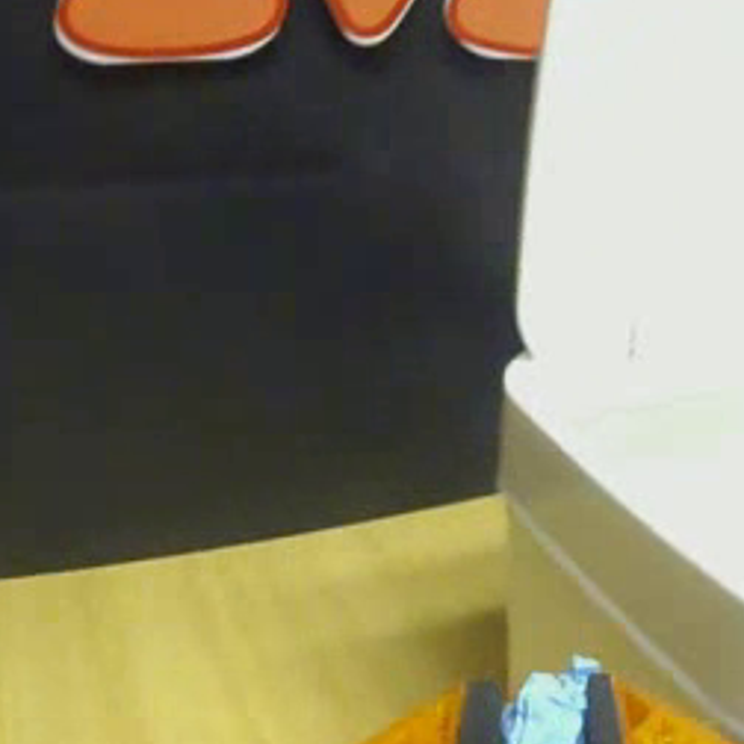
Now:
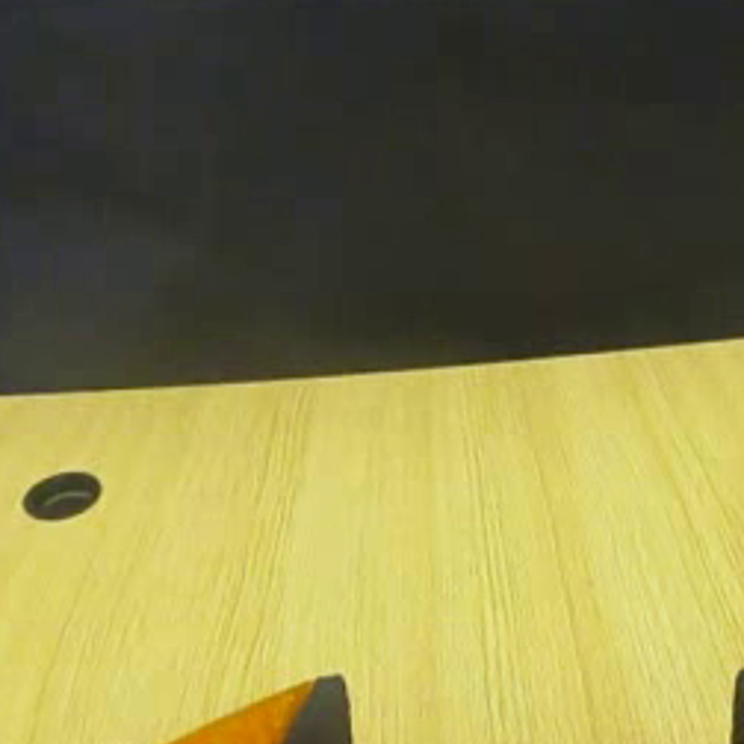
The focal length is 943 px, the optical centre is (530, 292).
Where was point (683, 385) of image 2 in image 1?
[233, 596]
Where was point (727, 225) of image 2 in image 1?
[260, 432]
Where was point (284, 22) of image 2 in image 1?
out of view
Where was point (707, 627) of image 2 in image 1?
out of view
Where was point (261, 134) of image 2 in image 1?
out of view
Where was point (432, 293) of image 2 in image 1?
out of view
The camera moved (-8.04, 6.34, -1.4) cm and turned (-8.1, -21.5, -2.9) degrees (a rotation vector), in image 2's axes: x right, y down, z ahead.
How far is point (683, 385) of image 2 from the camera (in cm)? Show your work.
Match in image 1: (233, 596)
Lens distortion: too large to triangulate
Depth by eye ≈ 63.2 cm
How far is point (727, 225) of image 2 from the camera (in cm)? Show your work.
Match in image 1: (260, 432)
Lens distortion: too large to triangulate
Depth by eye ≈ 61.5 cm
